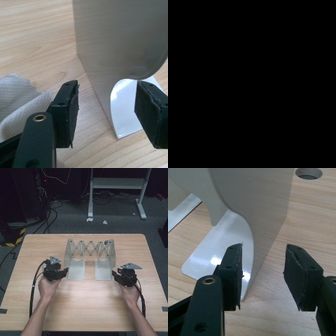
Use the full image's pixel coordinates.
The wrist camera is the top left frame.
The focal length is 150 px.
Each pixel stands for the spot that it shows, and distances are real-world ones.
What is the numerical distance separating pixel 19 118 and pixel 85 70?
10.6cm

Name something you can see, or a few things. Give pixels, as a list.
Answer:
- upright panel (125, 38)

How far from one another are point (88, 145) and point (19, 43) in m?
0.19

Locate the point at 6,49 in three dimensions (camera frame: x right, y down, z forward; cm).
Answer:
(-11.7, -5.1, 23.6)

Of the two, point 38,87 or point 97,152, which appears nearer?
point 97,152

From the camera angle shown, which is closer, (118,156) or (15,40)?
(118,156)

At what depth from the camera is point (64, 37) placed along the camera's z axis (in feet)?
0.82

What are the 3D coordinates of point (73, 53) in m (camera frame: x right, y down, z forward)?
(-0.015, -0.046, 0.231)

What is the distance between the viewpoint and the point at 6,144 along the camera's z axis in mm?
65

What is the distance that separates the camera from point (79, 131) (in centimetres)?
17.0

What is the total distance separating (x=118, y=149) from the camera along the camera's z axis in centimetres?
16.0

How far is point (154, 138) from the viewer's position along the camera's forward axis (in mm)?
77

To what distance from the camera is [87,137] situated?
0.547 ft

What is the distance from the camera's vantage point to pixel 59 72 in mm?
213

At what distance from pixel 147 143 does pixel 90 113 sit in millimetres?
71

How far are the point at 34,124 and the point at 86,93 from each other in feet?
0.43

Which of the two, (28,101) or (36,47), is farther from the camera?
(36,47)

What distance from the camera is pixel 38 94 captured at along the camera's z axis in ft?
0.58
